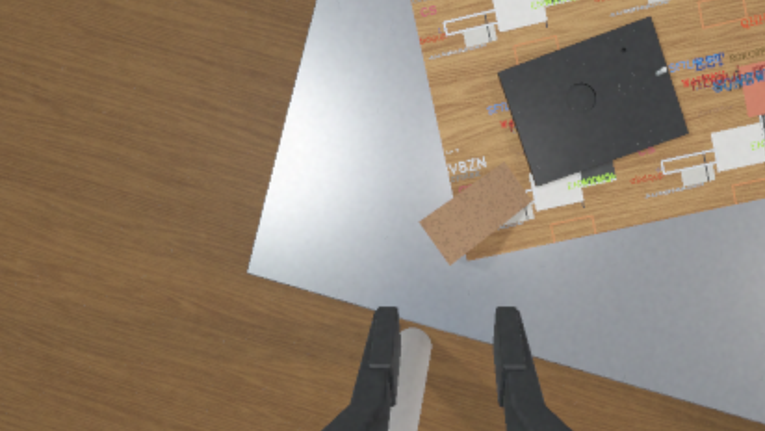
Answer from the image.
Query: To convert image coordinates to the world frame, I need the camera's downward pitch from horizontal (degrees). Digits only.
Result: 81
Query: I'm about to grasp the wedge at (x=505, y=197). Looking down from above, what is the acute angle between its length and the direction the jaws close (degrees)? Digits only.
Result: 35
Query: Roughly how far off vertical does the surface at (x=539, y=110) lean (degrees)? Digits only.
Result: 90
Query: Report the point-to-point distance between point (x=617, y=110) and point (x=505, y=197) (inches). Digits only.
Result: 6
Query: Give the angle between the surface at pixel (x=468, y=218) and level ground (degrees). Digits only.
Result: 28
